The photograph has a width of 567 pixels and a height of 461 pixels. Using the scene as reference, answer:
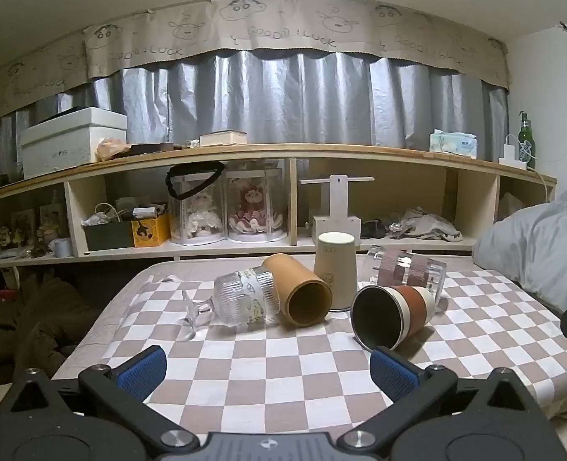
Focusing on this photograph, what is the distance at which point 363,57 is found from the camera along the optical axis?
0.99 metres

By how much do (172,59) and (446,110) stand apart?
1049 millimetres

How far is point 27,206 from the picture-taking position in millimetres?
969

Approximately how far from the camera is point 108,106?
3.230 ft

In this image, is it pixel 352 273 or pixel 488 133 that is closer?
pixel 352 273

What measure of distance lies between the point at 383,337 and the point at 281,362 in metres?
0.12

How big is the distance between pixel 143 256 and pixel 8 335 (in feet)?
1.53

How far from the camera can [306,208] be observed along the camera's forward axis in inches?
38.63

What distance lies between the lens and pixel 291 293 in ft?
1.22

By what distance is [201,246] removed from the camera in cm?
84.6

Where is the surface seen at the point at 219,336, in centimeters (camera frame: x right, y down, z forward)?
(-8.1, 13.3, 36.7)

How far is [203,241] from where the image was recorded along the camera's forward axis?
2.867ft

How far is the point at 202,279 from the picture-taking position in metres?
0.65

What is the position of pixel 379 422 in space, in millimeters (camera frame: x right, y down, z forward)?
(24, 46, 62)

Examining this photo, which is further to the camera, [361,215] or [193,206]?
[361,215]

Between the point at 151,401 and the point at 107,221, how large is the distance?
766 millimetres

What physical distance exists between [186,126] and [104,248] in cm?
52.4

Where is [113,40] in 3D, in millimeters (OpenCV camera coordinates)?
(-631, -770, 898)

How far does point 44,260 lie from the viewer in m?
0.79

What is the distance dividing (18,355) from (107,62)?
1048mm

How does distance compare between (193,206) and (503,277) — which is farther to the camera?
(193,206)

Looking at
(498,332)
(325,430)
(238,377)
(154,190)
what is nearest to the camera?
(325,430)

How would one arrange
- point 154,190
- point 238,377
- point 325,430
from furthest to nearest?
1. point 154,190
2. point 238,377
3. point 325,430
